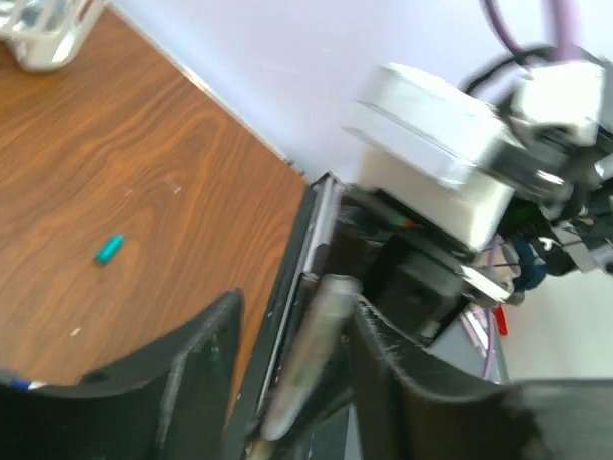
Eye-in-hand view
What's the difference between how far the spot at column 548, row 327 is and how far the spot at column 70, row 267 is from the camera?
Around 206.4cm, I think.
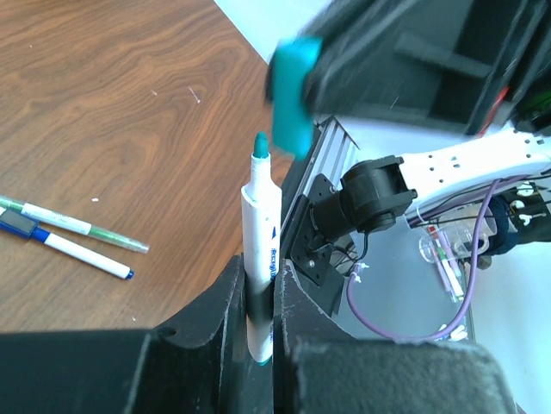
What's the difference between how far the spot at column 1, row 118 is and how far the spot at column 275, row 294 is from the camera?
Around 16.6cm, I think.
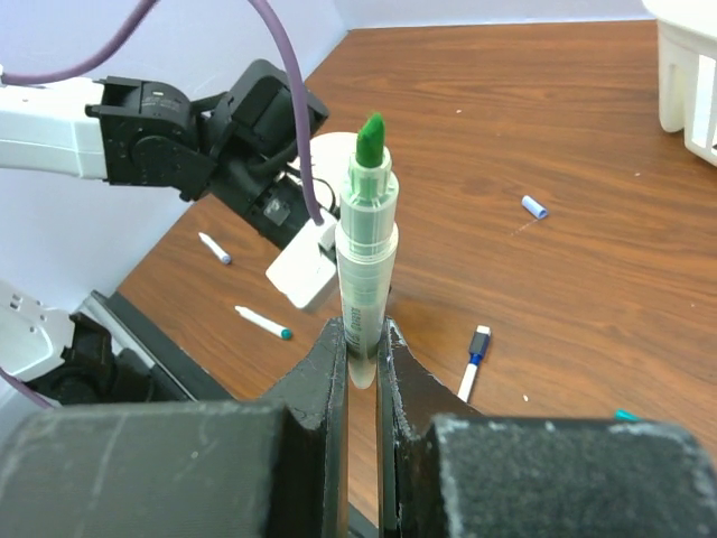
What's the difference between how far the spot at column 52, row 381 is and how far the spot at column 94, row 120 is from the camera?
Around 16.4cm, I think.
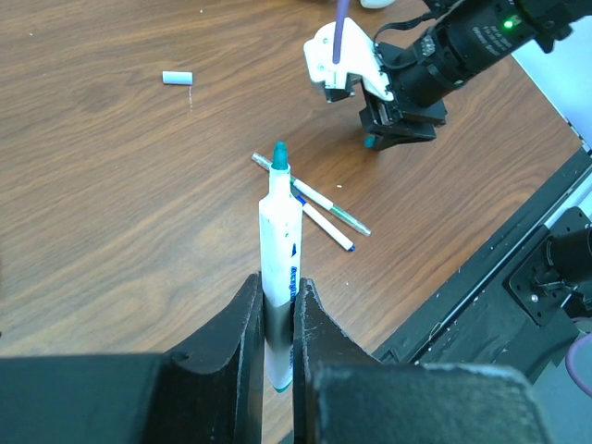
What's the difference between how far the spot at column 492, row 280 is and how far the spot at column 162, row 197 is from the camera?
Around 9.2cm, I think.
